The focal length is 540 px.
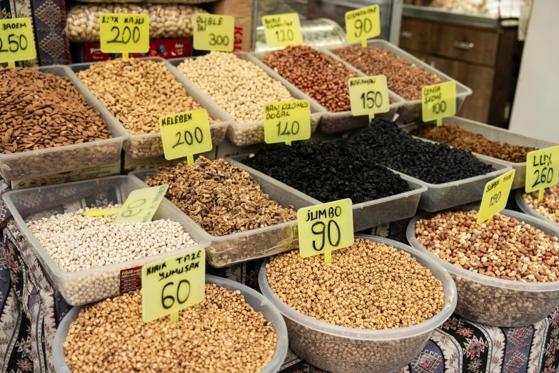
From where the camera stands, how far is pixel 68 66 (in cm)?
200

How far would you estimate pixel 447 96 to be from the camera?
2436 mm

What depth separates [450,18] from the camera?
4.93m

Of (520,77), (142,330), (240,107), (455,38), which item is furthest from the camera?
(455,38)

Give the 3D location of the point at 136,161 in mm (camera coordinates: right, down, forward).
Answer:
(-477, -82, 1809)

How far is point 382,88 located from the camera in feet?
7.25

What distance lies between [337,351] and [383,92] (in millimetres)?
1217

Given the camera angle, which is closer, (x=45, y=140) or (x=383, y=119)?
(x=45, y=140)

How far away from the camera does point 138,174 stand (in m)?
1.80

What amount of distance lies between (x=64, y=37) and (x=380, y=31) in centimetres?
164

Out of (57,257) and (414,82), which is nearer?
(57,257)

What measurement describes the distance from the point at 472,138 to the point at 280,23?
3.25ft

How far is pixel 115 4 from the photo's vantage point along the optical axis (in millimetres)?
2053

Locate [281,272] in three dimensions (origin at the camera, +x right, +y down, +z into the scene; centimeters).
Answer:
(1, 24, 149)

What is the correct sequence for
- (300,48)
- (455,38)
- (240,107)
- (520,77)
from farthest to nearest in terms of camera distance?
(455,38), (520,77), (300,48), (240,107)

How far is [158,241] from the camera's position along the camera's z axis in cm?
141

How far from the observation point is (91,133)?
63.3 inches

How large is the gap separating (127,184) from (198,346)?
0.73 meters

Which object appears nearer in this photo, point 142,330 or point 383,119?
point 142,330

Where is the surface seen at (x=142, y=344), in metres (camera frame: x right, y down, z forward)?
(-0.30, 0.35, 1.21)

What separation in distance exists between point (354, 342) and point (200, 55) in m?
1.51

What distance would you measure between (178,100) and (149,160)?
0.25m

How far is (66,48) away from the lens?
2.01 m
